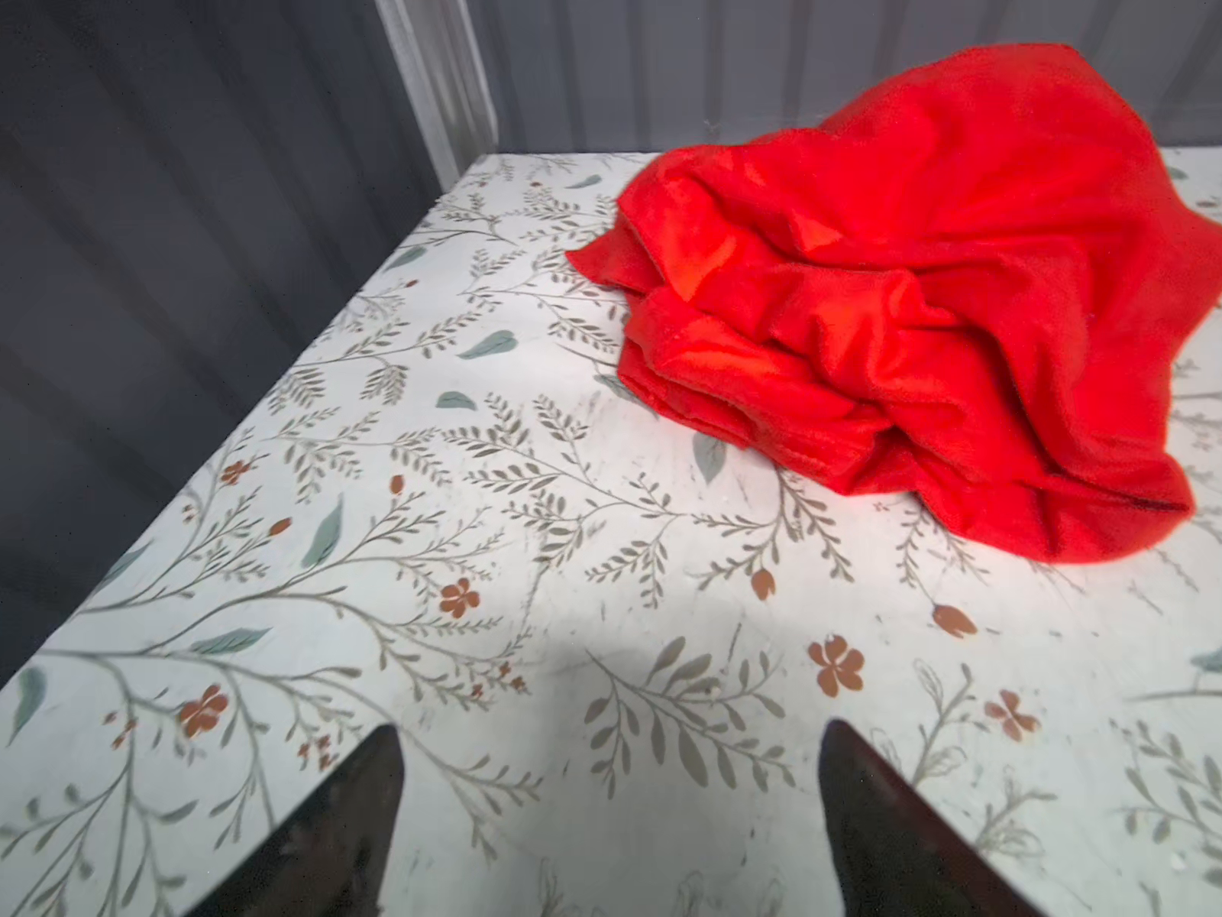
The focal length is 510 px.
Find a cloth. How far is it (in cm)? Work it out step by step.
Pixel: (922, 284)
Endpoints: (650, 164), (1179, 349)
Size in pixels = √((1179 − 650)² + (349 − 164)²) = 560 px
True size ≈ 19.4 cm
Distance = focal length × true size ÷ size in pixels = 510 × 19.4 ÷ 560 = 17.7 cm
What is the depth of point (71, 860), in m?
0.15
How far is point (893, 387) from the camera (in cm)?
15.8
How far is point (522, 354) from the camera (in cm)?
26.5
